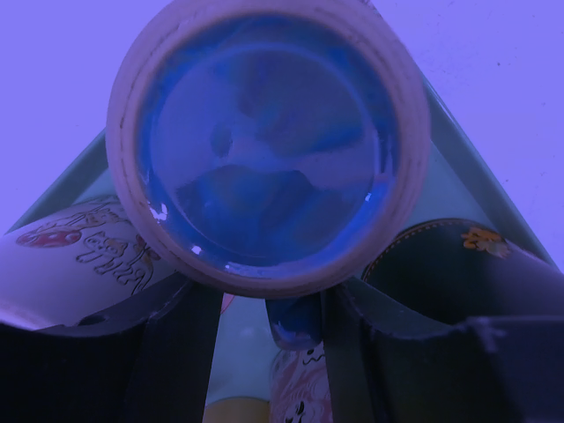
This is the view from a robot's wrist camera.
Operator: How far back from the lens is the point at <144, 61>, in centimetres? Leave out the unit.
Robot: 8.2
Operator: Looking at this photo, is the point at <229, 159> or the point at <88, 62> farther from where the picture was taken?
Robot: point at <88, 62>
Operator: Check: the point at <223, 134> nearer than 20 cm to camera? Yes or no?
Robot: Yes.
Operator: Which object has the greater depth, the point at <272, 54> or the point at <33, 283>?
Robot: point at <33, 283>
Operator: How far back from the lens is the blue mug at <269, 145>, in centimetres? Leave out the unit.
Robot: 9.2
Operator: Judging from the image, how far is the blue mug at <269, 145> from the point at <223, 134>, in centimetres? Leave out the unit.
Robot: 1.2
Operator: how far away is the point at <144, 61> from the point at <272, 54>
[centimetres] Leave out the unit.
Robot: 3.1
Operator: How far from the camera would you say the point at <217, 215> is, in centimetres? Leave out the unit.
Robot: 9.5
